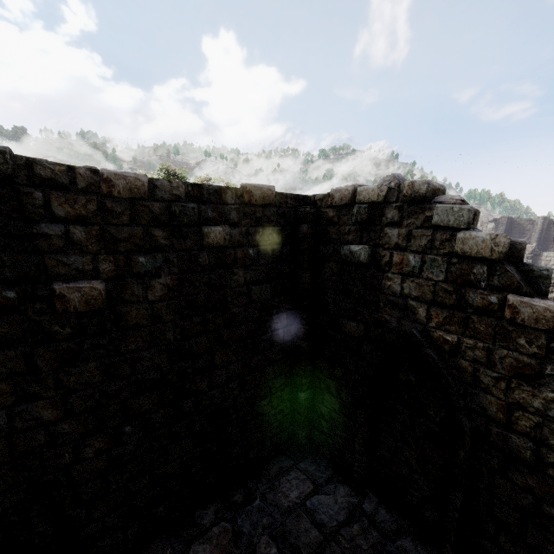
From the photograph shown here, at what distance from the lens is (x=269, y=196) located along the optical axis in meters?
5.88

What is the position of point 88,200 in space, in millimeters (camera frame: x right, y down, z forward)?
(-2601, -1058, 3826)

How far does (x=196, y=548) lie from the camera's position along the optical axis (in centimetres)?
537

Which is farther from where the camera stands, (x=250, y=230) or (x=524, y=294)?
(x=250, y=230)

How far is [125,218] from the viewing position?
416 cm

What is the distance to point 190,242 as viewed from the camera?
16.1ft

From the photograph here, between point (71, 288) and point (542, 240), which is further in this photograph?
point (542, 240)

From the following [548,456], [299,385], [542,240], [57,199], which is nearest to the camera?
[57,199]

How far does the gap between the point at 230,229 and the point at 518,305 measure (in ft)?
15.7

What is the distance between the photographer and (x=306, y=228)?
6.46m

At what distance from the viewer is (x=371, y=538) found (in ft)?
18.3

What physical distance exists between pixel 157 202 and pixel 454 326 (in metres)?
5.33

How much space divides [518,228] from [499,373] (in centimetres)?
5194

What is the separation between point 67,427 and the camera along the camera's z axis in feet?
13.7

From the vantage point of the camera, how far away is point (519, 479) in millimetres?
4207

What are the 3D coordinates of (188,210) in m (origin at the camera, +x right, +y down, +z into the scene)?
(-1.50, -1.12, 4.68)

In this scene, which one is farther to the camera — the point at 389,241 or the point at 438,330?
the point at 389,241

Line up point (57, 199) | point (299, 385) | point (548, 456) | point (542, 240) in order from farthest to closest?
point (542, 240) > point (299, 385) > point (548, 456) > point (57, 199)

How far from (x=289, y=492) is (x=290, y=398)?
6.58ft

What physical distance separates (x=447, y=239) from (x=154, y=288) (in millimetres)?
4977

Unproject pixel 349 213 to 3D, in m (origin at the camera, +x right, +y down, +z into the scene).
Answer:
(1.57, -1.38, 6.01)

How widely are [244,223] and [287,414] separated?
17.0 feet

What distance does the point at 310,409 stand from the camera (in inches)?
296
